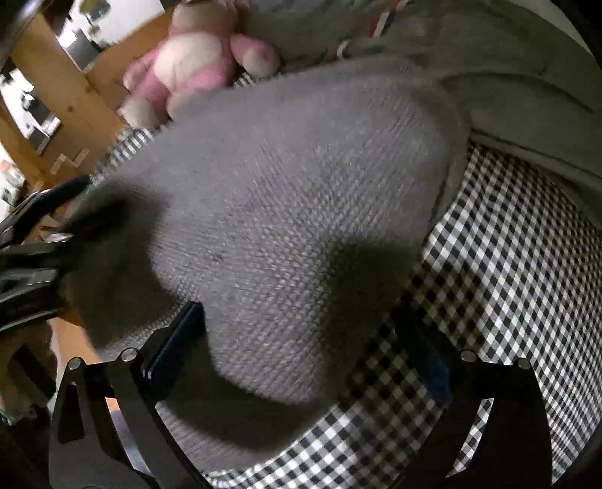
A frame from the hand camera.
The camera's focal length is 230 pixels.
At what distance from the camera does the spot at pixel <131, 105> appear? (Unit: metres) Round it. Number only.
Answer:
0.24
